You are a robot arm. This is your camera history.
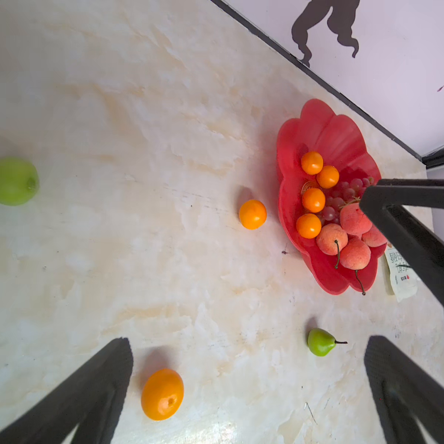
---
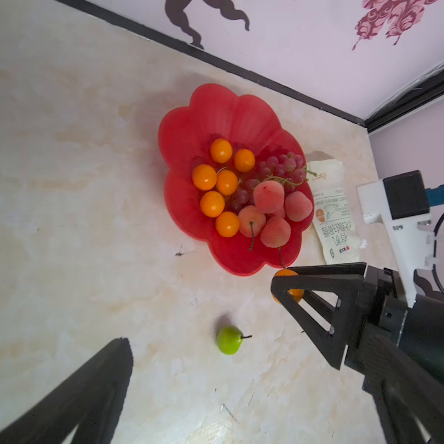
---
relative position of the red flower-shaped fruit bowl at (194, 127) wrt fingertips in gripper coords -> 6.5 cm to the left, 3.3 cm up, 28.5 cm forward
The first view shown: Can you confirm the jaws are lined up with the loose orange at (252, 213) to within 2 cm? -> no
